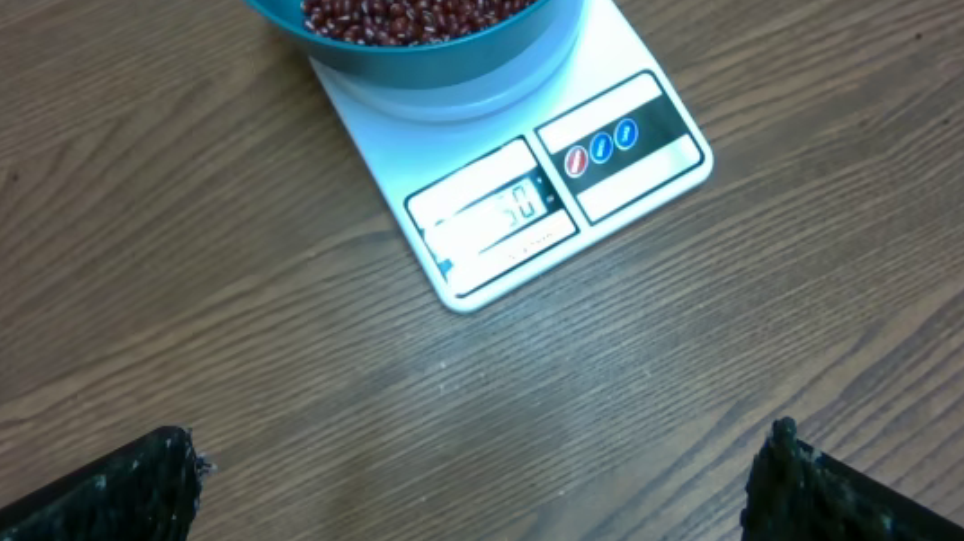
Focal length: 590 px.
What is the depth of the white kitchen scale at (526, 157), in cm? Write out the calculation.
Physical size ~ 15.1 cm
Opposite edges: (383, 192), (647, 48)
Size in the image = sqrt((647 - 383)**2 + (192 - 48)**2) = 301 px
Distance from the camera = focal length * physical size / size in the image = 590 * 15.1 / 301 = 29.6 cm
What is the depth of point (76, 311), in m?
0.30
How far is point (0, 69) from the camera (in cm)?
33.3
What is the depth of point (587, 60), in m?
0.29
